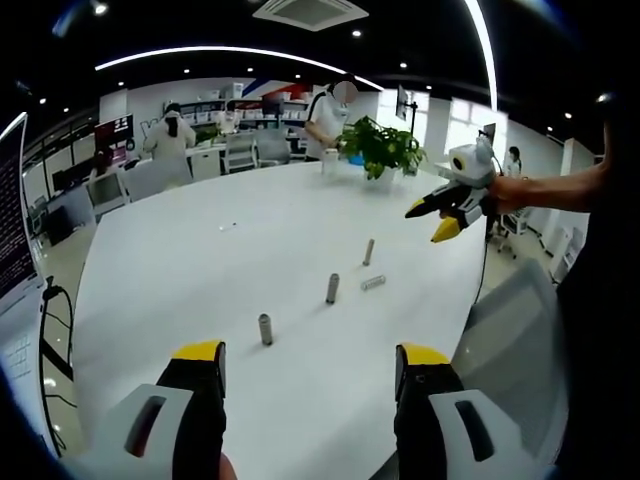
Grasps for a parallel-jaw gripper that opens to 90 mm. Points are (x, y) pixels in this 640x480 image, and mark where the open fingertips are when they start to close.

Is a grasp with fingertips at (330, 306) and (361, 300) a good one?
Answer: No

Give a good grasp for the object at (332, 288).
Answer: [[316, 290], [348, 291]]

